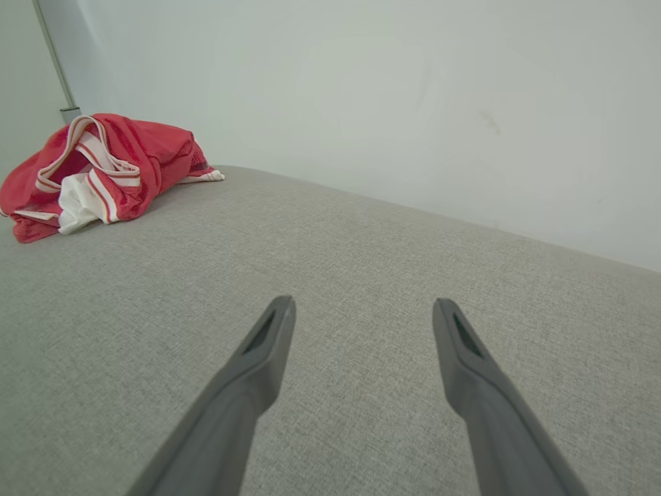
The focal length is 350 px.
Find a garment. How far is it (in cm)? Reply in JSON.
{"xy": [112, 159], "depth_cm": 34.8}
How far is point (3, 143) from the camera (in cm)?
81.9
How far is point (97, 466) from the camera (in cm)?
16.0
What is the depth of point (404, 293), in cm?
25.1
